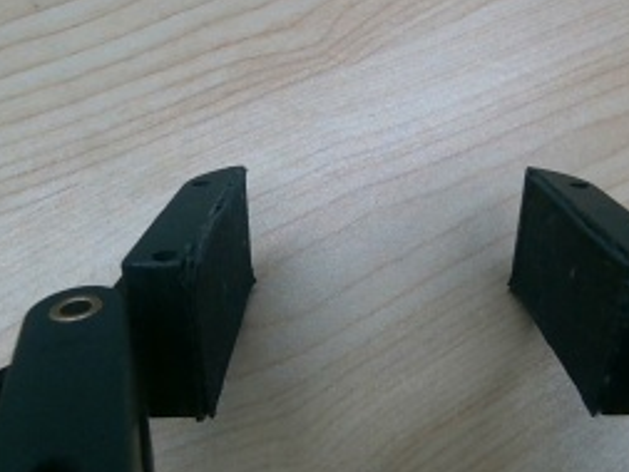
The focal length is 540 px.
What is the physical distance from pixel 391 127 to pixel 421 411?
6.4 cm

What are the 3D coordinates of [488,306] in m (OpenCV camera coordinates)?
(0.035, 0.014, 0.107)

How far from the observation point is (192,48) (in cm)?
13.8

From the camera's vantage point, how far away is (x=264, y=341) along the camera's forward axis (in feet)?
0.354

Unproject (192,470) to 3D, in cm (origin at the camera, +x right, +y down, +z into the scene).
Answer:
(-2.2, 4.3, 10.0)

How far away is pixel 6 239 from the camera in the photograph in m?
0.119

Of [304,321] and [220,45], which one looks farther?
[220,45]

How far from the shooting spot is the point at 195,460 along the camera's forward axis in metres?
0.101

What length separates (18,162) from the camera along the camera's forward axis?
0.415 feet

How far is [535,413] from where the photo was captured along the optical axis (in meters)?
0.099

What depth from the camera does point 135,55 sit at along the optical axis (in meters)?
0.138

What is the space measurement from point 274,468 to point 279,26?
0.346 ft

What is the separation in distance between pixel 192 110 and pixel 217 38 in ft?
0.076

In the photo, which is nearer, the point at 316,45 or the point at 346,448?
the point at 346,448

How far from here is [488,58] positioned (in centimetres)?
13.3

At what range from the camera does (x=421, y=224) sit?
0.379 feet

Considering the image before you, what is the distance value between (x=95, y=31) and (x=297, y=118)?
0.196 feet

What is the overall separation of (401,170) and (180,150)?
5.1cm

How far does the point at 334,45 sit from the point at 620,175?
0.076 meters

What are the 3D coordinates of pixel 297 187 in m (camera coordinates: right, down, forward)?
(-0.004, -0.011, 0.121)

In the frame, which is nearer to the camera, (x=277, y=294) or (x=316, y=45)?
(x=277, y=294)
